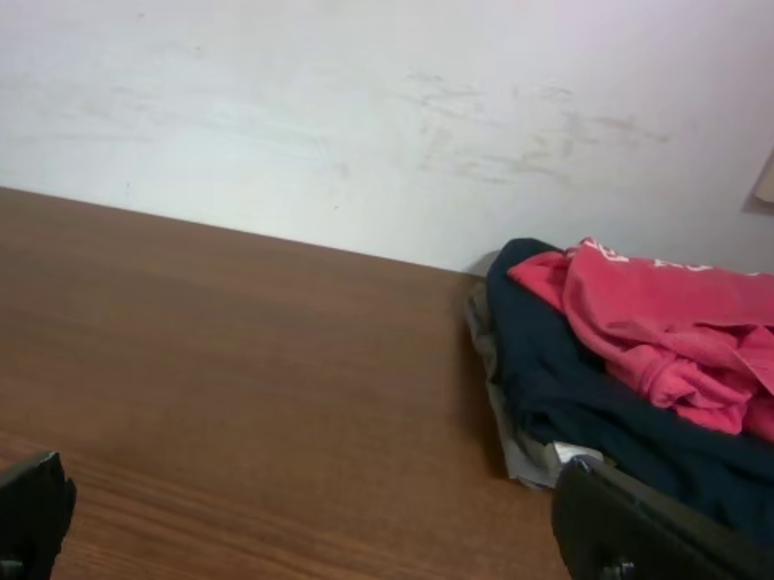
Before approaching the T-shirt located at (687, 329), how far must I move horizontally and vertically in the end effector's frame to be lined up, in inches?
Go 9.8 inches to the right and 3.8 inches down.

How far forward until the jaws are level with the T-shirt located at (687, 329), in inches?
The T-shirt is 9.2 inches ahead.

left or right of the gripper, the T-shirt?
Going by the photo, right.

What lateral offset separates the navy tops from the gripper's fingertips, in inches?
6.4 inches to the right, more or less.

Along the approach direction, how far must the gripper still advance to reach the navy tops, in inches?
Something like 7.8 inches.

